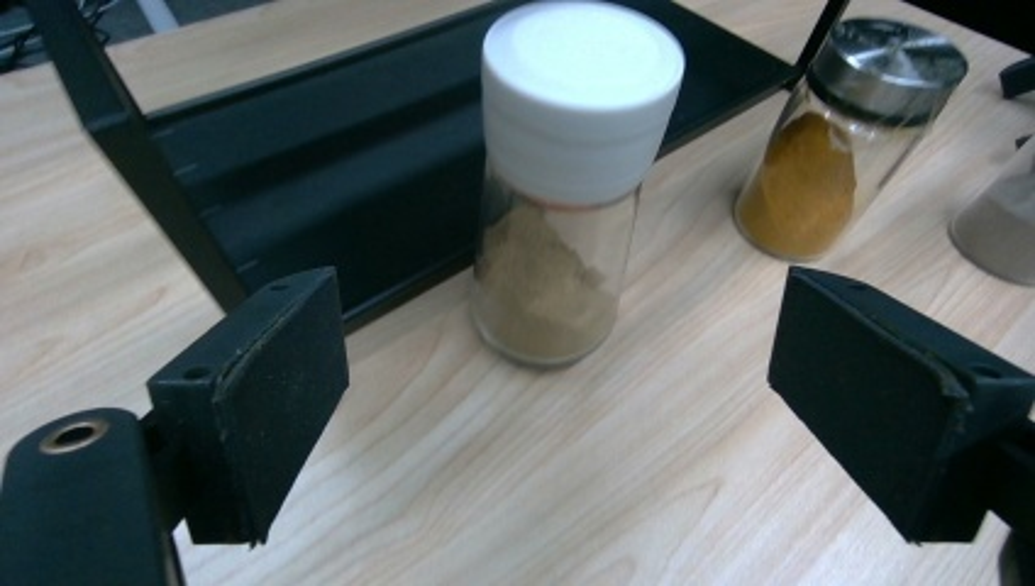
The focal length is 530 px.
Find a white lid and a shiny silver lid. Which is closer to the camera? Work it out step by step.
White lid: at (579, 57), depth: about 14.6 cm
Shiny silver lid: at (889, 67), depth: about 21.5 cm
Comparison: 14.6 < 21.5
Closer: white lid
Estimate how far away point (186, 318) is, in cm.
22.7
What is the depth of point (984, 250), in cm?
27.7
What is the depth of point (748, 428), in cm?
21.5
